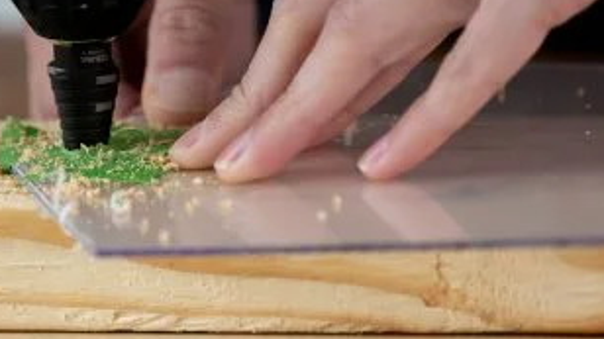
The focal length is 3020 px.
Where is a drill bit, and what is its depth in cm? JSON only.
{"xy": [85, 93], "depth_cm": 76.9}
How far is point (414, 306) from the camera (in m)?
0.758
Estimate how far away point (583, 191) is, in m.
0.730
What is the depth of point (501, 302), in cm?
75.6
